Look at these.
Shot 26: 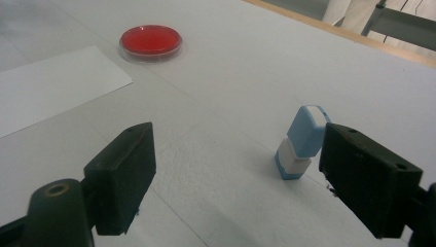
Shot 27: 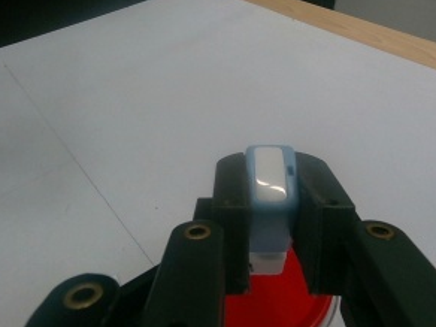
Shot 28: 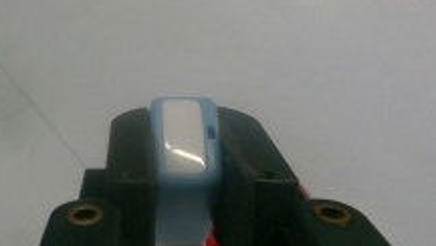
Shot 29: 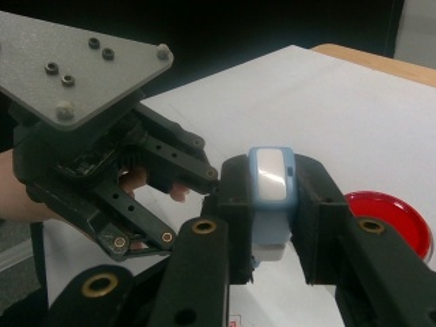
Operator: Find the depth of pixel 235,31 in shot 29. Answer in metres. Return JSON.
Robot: {"value_m": 0.697}
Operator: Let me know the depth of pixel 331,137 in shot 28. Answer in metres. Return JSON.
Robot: {"value_m": 0.267}
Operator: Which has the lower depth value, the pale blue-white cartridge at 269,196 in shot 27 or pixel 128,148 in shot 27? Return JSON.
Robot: {"value": "pale blue-white cartridge at 269,196 in shot 27"}
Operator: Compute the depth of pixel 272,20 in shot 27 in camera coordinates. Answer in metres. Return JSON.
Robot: {"value_m": 0.389}
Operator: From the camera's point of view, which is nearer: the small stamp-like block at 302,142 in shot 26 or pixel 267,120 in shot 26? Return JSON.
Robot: {"value": "small stamp-like block at 302,142 in shot 26"}
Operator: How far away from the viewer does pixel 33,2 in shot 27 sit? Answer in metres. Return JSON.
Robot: {"value_m": 0.430}
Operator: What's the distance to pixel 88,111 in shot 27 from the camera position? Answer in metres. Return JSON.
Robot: {"value_m": 0.289}
